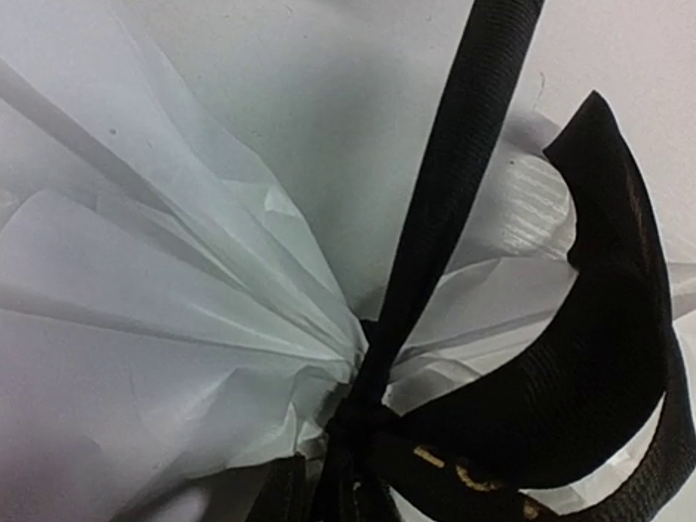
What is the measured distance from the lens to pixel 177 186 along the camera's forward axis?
0.487ft

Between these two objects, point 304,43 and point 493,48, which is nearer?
point 493,48

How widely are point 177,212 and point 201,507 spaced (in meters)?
0.092

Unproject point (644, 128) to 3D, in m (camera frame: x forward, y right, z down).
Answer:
(0.164, 0.113, -0.048)

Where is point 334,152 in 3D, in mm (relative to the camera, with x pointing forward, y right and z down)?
(154, -4, -34)

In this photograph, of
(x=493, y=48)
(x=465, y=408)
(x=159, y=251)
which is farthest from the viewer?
(x=159, y=251)

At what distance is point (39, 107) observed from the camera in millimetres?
151

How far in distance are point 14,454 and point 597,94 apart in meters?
0.241

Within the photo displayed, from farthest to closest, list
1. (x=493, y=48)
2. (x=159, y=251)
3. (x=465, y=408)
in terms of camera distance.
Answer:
1. (x=159, y=251)
2. (x=465, y=408)
3. (x=493, y=48)

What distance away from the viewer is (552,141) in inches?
6.28

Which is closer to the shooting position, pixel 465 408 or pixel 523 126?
pixel 465 408

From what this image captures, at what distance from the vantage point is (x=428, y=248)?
0.087 meters

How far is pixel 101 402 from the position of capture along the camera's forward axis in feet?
0.463

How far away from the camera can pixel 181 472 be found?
0.140 meters

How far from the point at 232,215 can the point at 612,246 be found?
0.116 metres

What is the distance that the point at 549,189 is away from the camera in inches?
6.21

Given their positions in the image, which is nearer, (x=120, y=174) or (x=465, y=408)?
(x=465, y=408)

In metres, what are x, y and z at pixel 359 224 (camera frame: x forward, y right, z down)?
(0.152, 0.004, -0.011)

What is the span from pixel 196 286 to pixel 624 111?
0.163 metres

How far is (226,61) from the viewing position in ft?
0.513

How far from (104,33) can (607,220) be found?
183 mm

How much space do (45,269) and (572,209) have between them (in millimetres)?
174

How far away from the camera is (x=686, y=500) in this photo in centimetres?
14.5
